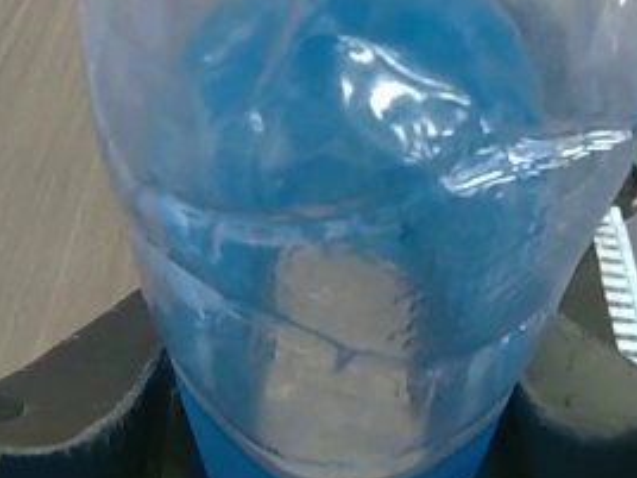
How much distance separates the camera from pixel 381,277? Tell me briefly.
3.0 inches, roughly.
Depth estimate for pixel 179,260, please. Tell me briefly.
It's about 3.2 inches away.
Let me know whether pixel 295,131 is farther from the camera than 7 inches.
no
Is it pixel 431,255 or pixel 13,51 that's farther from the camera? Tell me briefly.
I think pixel 13,51.
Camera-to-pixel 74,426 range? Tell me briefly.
I'd estimate 3.0 inches.
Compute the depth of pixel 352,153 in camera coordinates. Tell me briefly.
2.9 inches from the camera.
